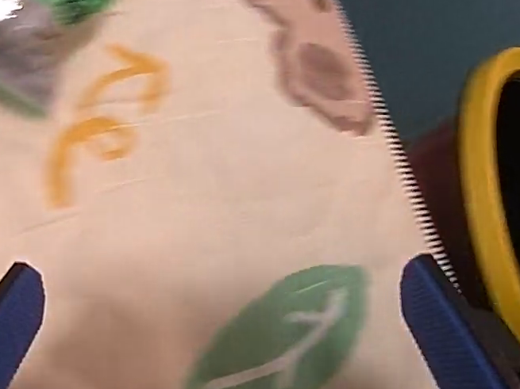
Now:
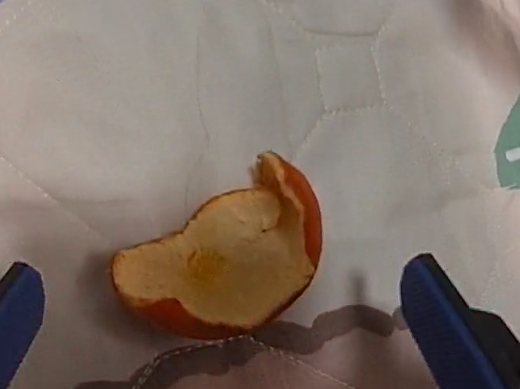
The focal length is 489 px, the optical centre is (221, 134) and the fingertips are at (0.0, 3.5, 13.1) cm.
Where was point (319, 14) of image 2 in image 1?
out of view
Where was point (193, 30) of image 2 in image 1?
out of view
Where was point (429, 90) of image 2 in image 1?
[81, 338]
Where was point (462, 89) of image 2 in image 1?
[136, 326]
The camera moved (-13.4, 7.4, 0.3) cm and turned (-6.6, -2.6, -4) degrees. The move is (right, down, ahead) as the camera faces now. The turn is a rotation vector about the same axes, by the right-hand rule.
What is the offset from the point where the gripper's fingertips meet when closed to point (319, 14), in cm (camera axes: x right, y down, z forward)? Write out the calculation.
In image 1: out of view, so can't triangulate
Estimated depth ≈ 17.5 cm
Right of the camera = (x − centre x) × depth / focal length = (319 − 221) × 17.5 / 489 = 3.5 cm
Down from the camera = (y − centre y) × depth / focal length = (14 − 134) × 17.5 / 489 = -4.3 cm
Offset = (right, down, depth) − fingertips = (3.5, -4.3, 17.5) − (0.0, 3.5, 13.1) = (3.5, -7.8, 4.4) cm
Would closing now pinch that exact spot? no
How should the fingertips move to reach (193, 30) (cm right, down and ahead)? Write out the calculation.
In image 1: out of view, so can't triangulate
Estimated depth ≈ 15.5 cm
Right of the camera = (x − centre x) × depth / focal length = (193 − 221) × 15.5 / 489 = -0.9 cm
Down from the camera = (y − centre y) × depth / focal length = (30 − 134) × 15.5 / 489 = -3.3 cm
Offset = (right, down, depth) − fingertips = (-0.9, -3.3, 15.5) − (0.0, 3.5, 13.1) = (-0.9, -6.8, 2.4) cm
Would closing now pinch that exact spot? no
